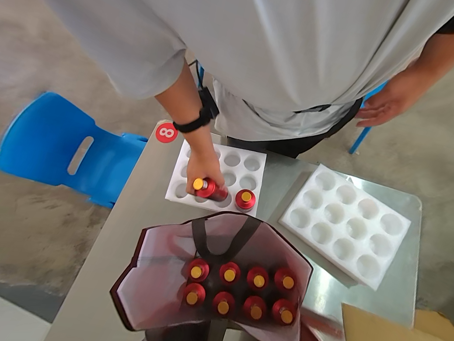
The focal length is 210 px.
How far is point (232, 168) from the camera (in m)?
0.613
